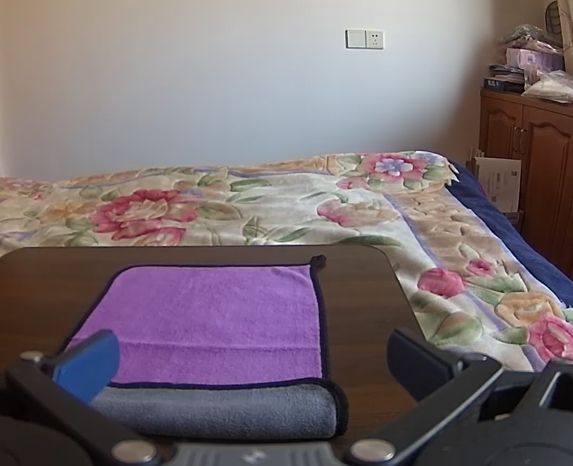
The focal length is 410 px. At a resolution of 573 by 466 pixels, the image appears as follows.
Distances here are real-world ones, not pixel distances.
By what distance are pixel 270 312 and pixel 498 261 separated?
1.256 ft

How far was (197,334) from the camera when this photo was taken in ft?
1.371

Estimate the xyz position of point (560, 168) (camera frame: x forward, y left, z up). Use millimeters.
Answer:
(1146, -940, 218)

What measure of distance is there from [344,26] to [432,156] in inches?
34.65

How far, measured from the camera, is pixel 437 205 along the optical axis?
819 mm

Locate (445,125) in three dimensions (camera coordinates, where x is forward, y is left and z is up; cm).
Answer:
(175.6, -75.1, 50.2)

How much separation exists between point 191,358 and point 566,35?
5.757 feet

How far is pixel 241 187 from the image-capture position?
97.5cm

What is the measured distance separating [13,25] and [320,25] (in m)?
1.511

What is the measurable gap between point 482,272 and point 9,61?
7.127 ft

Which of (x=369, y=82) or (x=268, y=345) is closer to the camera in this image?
(x=268, y=345)

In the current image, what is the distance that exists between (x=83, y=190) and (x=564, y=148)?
1500 mm

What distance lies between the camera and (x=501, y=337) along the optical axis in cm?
42.4

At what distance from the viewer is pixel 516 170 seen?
1.421 meters

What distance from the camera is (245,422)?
0.947ft

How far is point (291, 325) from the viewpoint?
0.436 metres

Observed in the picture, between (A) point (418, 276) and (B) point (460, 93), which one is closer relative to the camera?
(A) point (418, 276)

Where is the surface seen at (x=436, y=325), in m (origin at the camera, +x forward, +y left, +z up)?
(0.447, -0.178, -0.107)

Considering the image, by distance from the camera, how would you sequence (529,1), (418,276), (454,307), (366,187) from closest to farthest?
1. (454,307)
2. (418,276)
3. (366,187)
4. (529,1)

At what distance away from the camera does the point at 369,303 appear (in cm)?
47.9

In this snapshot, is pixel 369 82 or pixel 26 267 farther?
pixel 369 82

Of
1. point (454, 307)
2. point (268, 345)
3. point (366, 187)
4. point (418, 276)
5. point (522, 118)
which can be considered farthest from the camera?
point (522, 118)

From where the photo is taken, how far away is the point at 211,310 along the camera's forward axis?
1.516ft
